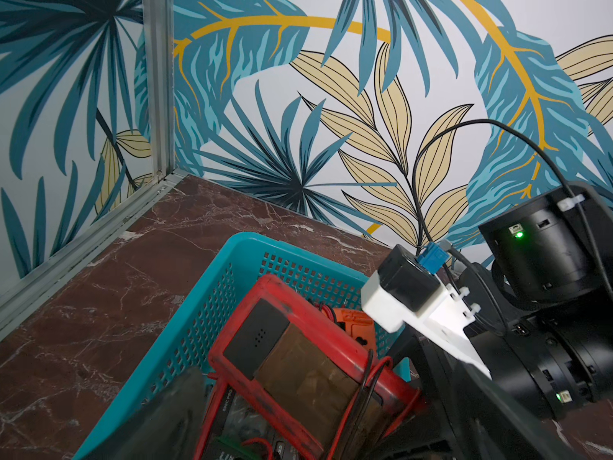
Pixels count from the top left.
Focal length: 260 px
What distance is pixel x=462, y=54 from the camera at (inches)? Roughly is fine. 17 inches
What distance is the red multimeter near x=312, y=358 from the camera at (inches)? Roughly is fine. 8 inches
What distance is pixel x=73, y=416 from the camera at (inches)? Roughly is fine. 11 inches
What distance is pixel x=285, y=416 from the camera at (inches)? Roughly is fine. 8 inches
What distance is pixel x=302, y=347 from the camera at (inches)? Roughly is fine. 8 inches
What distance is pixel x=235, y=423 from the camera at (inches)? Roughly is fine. 9 inches
